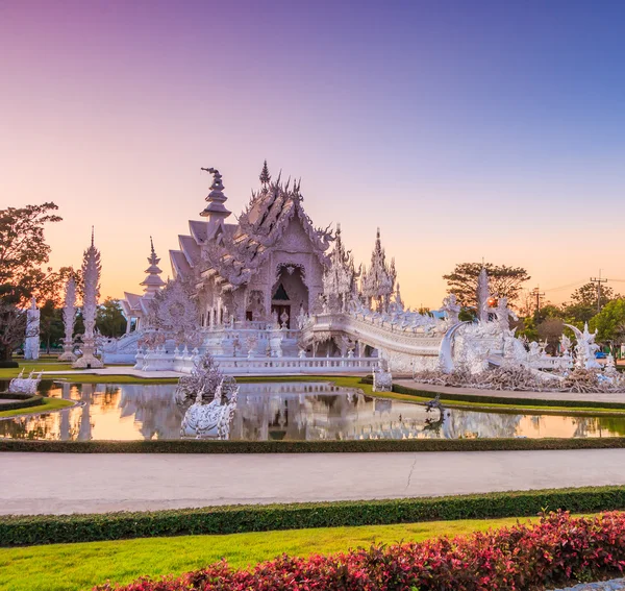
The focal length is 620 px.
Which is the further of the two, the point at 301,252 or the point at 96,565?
the point at 301,252

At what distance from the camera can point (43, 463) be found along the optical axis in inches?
362

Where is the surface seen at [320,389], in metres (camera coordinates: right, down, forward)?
(0.27, 3.26, 21.45)

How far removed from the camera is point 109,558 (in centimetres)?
549

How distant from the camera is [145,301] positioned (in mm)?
53688

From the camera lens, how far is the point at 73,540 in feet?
19.5

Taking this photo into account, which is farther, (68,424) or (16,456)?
(68,424)

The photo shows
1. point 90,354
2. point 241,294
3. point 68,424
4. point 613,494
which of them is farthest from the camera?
point 241,294

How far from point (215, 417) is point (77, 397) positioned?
9111 millimetres

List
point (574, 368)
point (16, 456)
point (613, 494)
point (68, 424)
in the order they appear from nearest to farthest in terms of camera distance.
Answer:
point (613, 494), point (16, 456), point (68, 424), point (574, 368)

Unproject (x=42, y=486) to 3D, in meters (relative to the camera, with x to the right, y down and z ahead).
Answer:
(-3.41, 2.40, 7.77)

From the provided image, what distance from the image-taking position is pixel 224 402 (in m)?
16.5

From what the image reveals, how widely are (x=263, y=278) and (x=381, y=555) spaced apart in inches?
1433

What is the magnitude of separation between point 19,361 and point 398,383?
33.6 metres

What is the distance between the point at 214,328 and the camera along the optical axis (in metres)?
40.0

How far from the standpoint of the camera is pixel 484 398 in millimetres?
17219

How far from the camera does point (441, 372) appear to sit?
2314 centimetres

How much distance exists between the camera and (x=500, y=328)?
1005 inches

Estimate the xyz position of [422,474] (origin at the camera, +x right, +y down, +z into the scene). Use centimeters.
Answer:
(153, 249, 859)

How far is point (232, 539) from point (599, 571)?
335 centimetres

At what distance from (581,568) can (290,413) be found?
10.3 metres

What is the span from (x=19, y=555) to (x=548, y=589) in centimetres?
465

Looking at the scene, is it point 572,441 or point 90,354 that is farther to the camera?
point 90,354
